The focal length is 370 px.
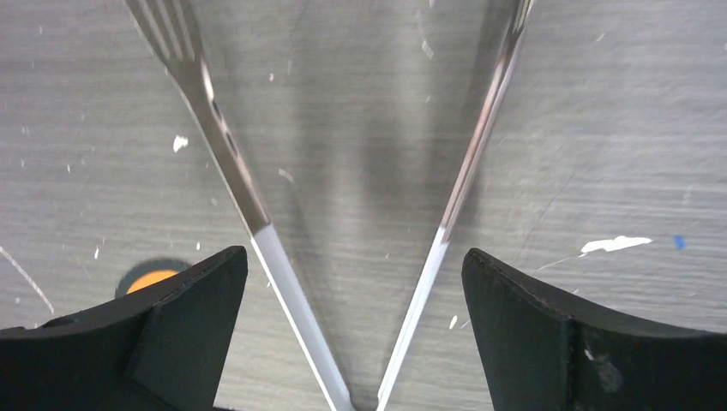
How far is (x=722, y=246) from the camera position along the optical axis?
0.170 metres

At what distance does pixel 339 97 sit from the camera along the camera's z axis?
0.184m

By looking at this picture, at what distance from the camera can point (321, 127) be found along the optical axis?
19.0cm

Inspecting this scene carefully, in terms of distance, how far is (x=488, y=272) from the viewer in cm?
11.8

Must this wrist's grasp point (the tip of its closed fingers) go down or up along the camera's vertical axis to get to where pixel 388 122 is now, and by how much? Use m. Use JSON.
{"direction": "up", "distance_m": 0.061}

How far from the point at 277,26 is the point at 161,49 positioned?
2.61 inches

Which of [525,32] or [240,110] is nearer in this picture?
[525,32]

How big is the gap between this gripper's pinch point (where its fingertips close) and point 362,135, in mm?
67

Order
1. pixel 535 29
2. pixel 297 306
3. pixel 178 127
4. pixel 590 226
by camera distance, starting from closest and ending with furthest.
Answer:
pixel 535 29, pixel 590 226, pixel 178 127, pixel 297 306

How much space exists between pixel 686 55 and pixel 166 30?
9.41 inches

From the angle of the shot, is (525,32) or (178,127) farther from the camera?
(178,127)

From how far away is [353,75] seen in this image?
17.9cm

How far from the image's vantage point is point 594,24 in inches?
6.06

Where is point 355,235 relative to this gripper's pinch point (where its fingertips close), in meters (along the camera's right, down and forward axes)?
(0.001, -0.004, 0.056)

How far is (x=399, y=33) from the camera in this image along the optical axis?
0.169 metres

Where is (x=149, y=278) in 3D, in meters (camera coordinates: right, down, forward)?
(-0.138, 0.045, 0.243)

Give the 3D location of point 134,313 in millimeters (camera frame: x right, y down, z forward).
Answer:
(-49, 23, 80)

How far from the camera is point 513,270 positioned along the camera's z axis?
0.114 metres

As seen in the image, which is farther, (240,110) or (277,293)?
(277,293)

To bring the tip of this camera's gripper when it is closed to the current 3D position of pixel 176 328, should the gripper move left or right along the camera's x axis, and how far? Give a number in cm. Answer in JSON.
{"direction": "left", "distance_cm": 4.3}

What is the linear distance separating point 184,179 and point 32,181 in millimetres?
113

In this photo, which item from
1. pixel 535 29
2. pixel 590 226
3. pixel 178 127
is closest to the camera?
pixel 535 29

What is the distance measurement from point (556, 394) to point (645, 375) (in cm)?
2.8

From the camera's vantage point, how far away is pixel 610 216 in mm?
176

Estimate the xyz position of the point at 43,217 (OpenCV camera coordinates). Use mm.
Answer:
(-211, 5, 245)

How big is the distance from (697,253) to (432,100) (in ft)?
0.474

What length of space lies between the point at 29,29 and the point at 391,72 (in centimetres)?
20.4
